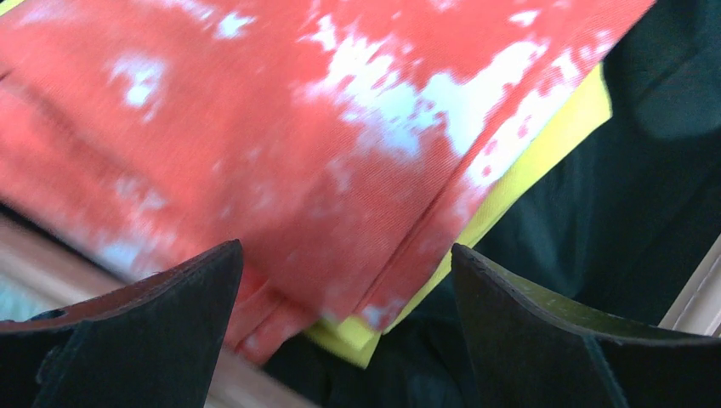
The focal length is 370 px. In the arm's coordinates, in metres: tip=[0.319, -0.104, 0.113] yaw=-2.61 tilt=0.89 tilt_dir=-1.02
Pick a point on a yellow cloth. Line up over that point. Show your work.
Yellow cloth: pixel (343, 337)
Going straight down, the gripper lands at: (344, 248)
Error right in the picture ≈ -0.001 m
Error up in the picture ≈ -0.047 m
Picture right, in the arm's axes = (cos(yaw), sin(yaw)) = (cos(-2.61), sin(-2.61)) = (-0.862, -0.507)
Picture up, in the arm's axes = (-sin(yaw), cos(yaw)) = (0.507, -0.862)
Move = error right · picture right + error up · picture up = -0.001 · (-0.862, -0.507) + (-0.047) · (0.507, -0.862) = (-0.023, 0.041) m
Goal = tip + move = (0.319, -0.104) + (-0.023, 0.041) = (0.296, -0.063) m
Length of the move = √((-0.023)² + 0.041²) = 0.047 m
Lined up before the move (within 0.02 m)? 0.047 ≥ 0.02, so no
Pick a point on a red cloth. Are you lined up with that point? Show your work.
Red cloth: pixel (309, 127)
Going straight down, the gripper lands at: (344, 248)
Error right in the picture ≈ -0.015 m
Error up in the picture ≈ 0.051 m
Picture right, in the arm's axes = (cos(yaw), sin(yaw)) = (cos(-2.61), sin(-2.61)) = (-0.862, -0.507)
Picture up, in the arm's axes = (-sin(yaw), cos(yaw)) = (0.507, -0.862)
Move = error right · picture right + error up · picture up = -0.015 · (-0.862, -0.507) + 0.051 · (0.507, -0.862) = (0.039, -0.036) m
Goal = tip + move = (0.319, -0.104) + (0.039, -0.036) = (0.358, -0.140) m
Length of the move = √(0.039² + (-0.036)²) = 0.053 m
Lined up (within 0.02 m)? 0.053 ≥ 0.02, so no
